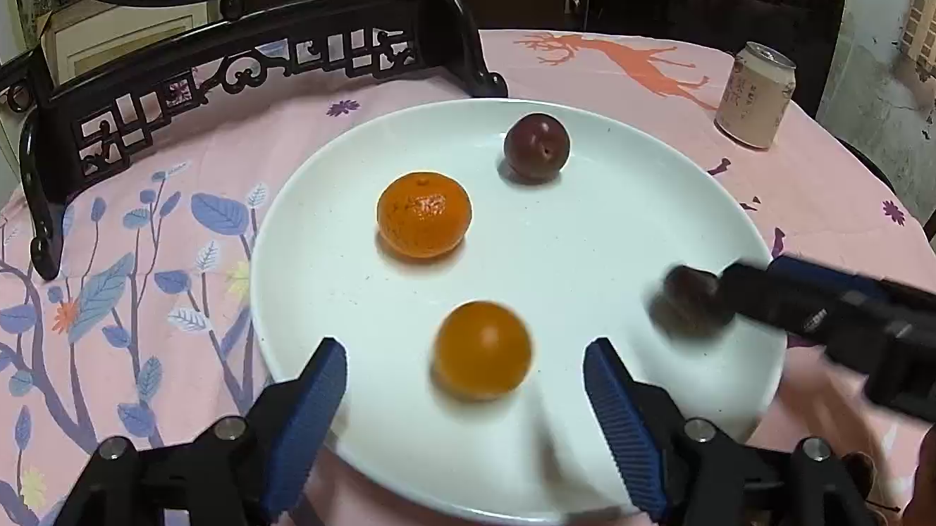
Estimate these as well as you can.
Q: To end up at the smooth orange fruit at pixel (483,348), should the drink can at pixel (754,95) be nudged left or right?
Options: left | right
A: left
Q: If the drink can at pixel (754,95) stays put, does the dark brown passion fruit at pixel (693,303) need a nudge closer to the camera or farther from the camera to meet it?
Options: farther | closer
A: farther
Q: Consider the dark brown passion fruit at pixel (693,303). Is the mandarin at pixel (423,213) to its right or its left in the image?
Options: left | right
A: left
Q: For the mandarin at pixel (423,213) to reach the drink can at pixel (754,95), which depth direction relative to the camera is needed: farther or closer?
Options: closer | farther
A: farther
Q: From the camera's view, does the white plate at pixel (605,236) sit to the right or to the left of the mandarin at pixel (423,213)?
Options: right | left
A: right
